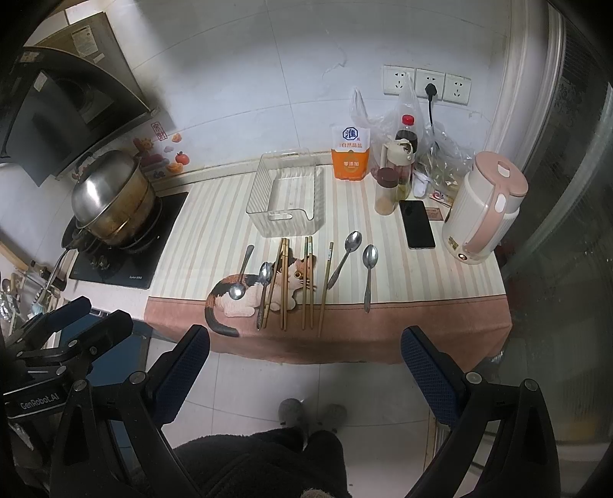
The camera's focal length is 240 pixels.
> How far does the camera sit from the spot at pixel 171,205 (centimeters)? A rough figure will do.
77
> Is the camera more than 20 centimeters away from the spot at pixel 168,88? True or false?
true
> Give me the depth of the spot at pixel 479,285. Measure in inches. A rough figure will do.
18
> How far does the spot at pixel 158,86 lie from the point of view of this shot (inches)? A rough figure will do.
18
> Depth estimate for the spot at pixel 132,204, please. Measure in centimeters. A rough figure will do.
55
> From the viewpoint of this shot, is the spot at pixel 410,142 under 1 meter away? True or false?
true
